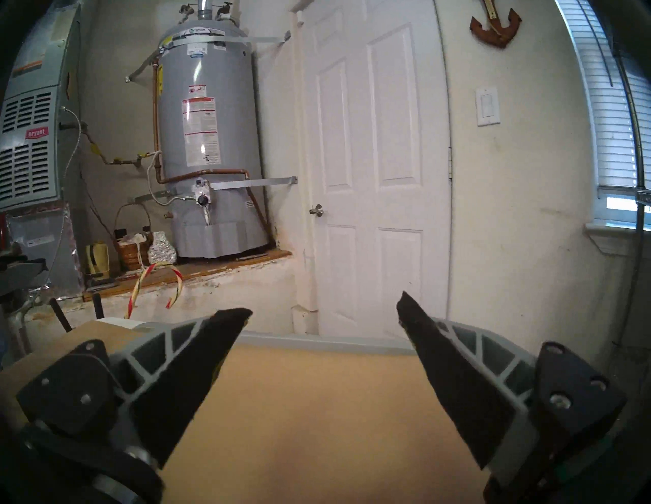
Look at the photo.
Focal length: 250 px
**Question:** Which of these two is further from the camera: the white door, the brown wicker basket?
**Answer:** Between the brown wicker basket and the white door, the one that lies farther from the camera is the brown wicker basket.

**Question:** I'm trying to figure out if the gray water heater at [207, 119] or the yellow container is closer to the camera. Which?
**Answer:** Of the gray water heater at [207, 119] and the yellow container, the lower depth value goes to the yellow container.

